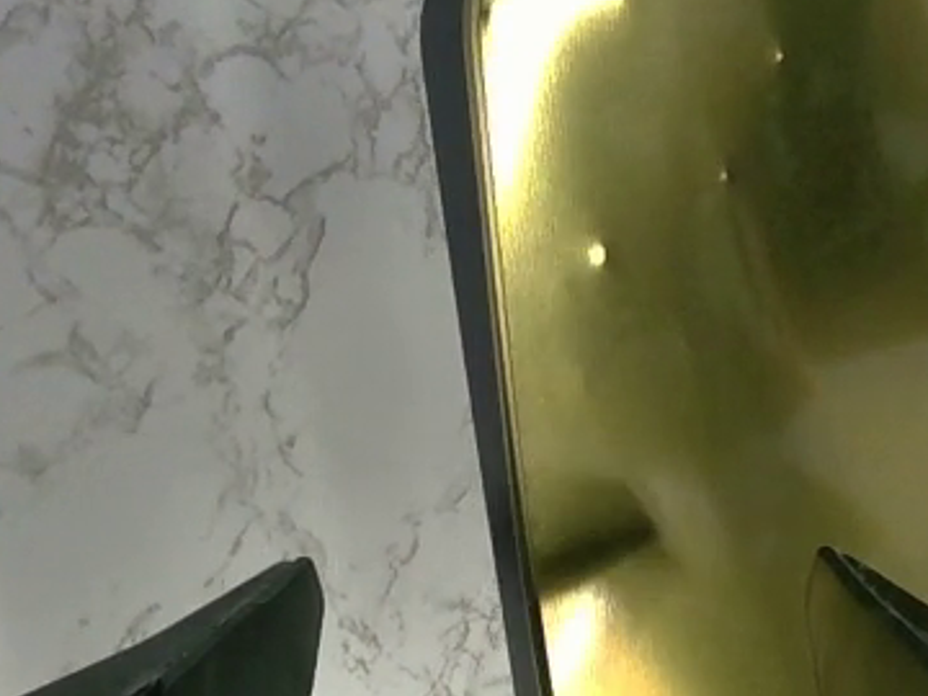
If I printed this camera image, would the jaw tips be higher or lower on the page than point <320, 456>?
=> The jaw tips are lower in the camera image.
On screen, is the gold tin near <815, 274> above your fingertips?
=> Yes.
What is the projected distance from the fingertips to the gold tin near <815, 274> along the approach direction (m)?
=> It's 0.046 metres.
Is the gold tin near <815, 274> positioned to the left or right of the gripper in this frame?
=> I'm going with right.
